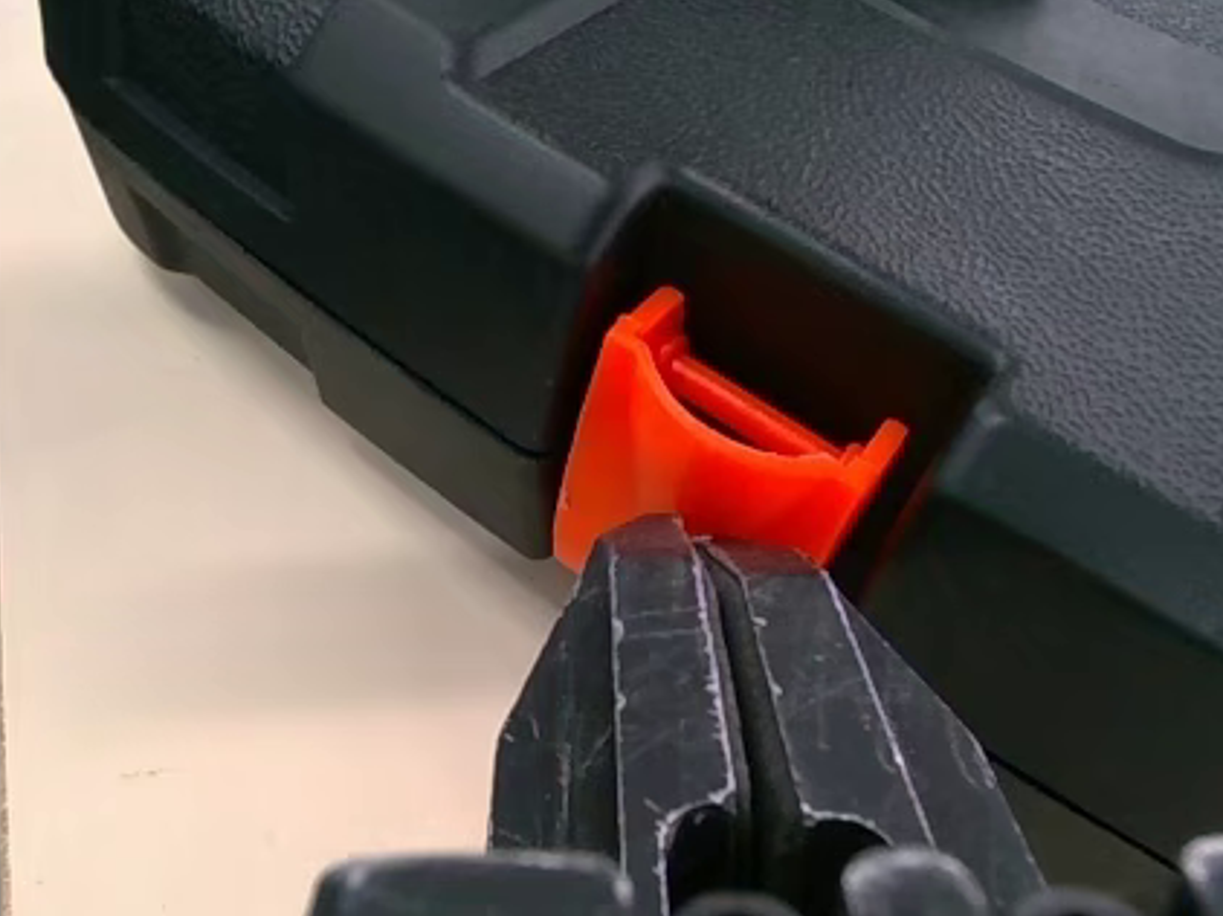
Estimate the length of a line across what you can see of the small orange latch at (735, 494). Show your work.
Real size ≈ 2.9 cm
Opposite edges: (581, 403), (836, 554)
Apparent size = √((836 − 581)² + (554 − 403)²) = 296 px
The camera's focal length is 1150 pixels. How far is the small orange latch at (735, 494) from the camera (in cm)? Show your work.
Distance = focal length × real size / apparent size = 1150 × 2.9 / 296 = 11.3 cm
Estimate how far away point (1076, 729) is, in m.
0.11
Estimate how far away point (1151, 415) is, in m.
0.10
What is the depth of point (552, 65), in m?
0.12
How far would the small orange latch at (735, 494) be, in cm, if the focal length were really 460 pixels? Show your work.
Distance = focal length × real size / apparent size = 460 × 2.9 / 296 = 4.5 cm
